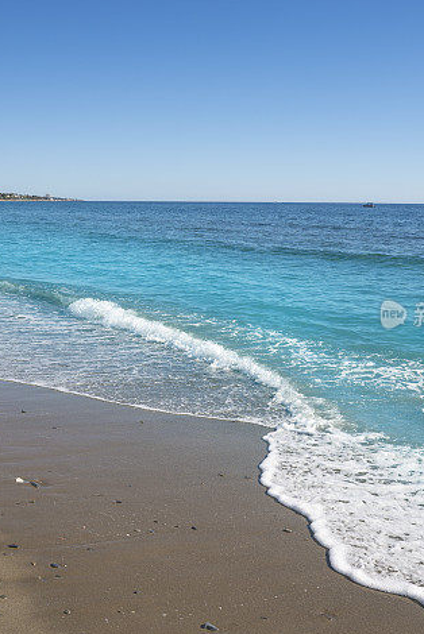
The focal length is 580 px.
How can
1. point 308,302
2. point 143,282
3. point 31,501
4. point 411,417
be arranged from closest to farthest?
point 31,501, point 411,417, point 308,302, point 143,282

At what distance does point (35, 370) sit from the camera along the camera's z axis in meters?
12.2

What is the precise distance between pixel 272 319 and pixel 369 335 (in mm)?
3360

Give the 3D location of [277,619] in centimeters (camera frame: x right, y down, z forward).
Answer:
(51, 236, 451)

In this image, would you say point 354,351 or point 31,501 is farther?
point 354,351

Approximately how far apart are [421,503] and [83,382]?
6.92 metres

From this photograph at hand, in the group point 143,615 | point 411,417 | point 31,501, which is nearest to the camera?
point 143,615

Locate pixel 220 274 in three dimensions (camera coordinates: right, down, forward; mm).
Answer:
(446, -2052, 28026)

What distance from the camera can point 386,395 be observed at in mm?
10331

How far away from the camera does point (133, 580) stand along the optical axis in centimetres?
498

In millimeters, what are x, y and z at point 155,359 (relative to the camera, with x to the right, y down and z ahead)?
(-1264, 971, 13250)

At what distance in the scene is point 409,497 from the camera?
6.67 metres

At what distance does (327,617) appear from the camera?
14.9ft

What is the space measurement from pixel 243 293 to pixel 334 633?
18.5m

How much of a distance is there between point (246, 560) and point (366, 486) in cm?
222

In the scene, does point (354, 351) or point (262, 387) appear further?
point (354, 351)

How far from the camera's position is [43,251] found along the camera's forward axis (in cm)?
4203

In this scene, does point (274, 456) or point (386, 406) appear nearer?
point (274, 456)

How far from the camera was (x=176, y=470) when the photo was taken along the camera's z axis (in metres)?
7.34

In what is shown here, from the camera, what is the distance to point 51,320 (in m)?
18.0

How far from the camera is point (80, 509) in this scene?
20.5 ft

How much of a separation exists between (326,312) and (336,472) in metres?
11.7

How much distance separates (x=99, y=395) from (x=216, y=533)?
5.16 m
